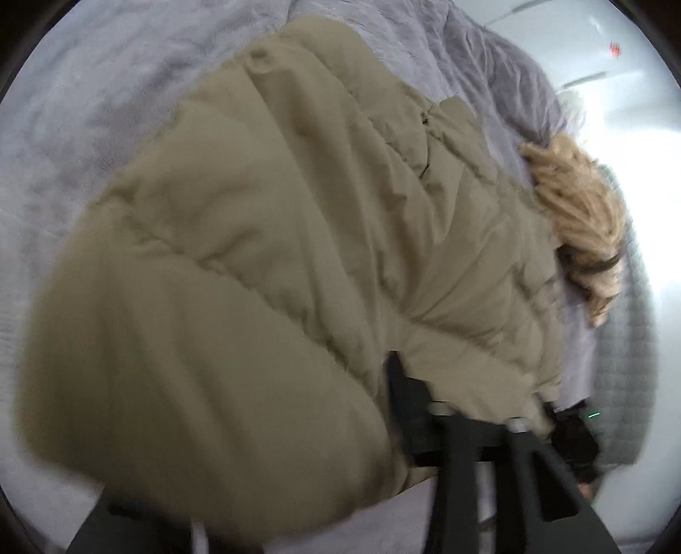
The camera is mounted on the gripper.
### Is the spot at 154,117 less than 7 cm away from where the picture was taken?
No.

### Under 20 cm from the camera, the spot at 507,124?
No.

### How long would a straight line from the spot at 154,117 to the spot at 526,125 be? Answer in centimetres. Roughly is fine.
86 cm.

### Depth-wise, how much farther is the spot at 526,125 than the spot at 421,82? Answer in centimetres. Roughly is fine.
26 cm.

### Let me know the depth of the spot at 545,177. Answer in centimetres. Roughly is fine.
48 cm.

